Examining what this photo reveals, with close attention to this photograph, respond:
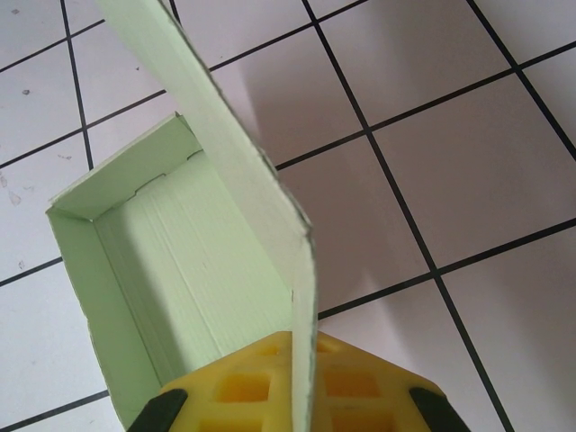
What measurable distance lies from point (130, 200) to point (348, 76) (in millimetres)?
178

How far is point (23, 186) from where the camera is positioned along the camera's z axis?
28.3 centimetres

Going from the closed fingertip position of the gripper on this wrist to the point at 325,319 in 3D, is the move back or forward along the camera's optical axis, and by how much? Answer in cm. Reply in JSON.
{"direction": "forward", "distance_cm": 11.7}

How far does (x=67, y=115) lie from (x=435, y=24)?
29.4 centimetres

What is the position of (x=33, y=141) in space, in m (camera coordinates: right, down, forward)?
(-0.212, -0.065, 0.293)

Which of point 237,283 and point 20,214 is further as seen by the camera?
point 20,214

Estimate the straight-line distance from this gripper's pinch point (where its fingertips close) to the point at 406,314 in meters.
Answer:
0.127

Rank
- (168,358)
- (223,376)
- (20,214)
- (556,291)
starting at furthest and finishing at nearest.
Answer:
(20,214) > (168,358) > (556,291) > (223,376)

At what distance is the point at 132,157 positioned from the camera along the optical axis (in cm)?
22.8

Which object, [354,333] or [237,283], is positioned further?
[237,283]

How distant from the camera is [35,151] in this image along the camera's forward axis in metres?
0.291

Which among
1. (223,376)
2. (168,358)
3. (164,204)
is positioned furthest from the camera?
(164,204)

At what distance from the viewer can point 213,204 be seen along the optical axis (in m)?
0.243

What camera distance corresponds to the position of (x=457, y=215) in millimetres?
208

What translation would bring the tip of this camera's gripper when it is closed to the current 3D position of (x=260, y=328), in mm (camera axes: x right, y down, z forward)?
(-19, 32, 122)

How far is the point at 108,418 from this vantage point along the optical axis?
221 mm

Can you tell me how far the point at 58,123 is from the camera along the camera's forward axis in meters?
0.293

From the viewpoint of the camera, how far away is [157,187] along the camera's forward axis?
0.833 ft

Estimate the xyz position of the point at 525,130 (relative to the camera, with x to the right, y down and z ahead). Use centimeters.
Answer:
(14.3, -5.4, 21.2)

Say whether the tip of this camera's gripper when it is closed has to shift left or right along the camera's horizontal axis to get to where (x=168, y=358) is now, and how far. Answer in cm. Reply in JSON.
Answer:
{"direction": "left", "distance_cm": 7.7}

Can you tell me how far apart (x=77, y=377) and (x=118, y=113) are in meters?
0.195

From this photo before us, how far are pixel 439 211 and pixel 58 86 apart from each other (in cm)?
32.3

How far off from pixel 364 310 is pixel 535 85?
17.4 centimetres

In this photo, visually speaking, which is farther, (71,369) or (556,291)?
(71,369)

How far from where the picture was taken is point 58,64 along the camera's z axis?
31.1 centimetres

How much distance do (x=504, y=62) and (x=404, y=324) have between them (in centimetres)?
17.8

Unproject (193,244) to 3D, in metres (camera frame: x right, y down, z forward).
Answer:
(-0.064, 0.016, 0.239)
